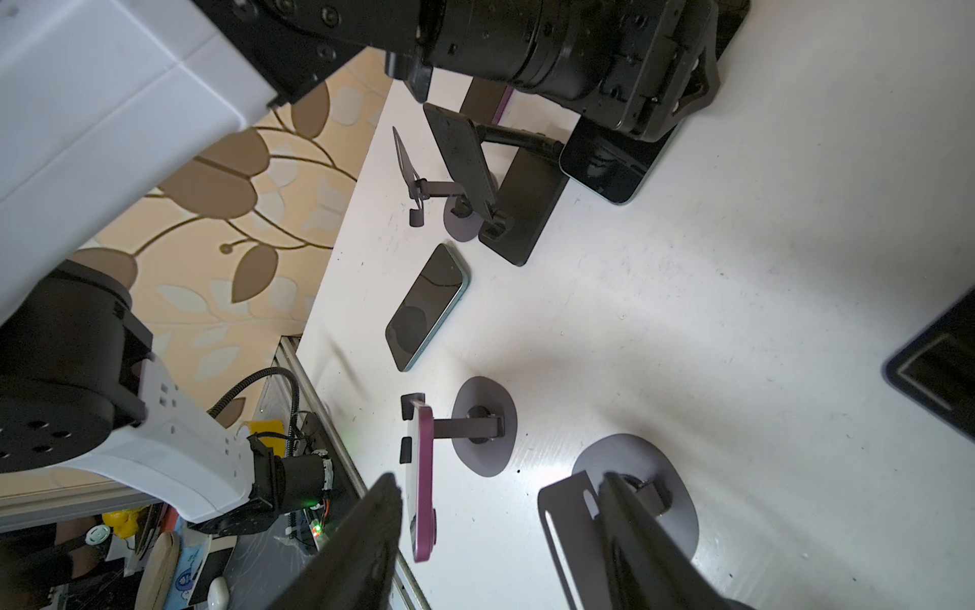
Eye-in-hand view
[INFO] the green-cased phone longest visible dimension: 150 millimetres
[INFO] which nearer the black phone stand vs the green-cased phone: the black phone stand
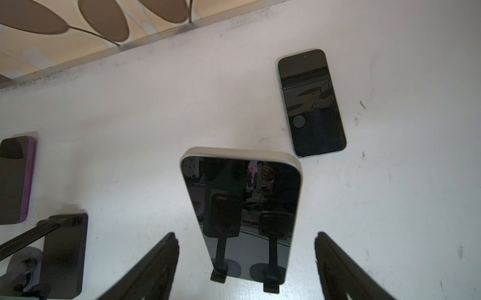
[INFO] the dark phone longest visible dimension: 152 millimetres
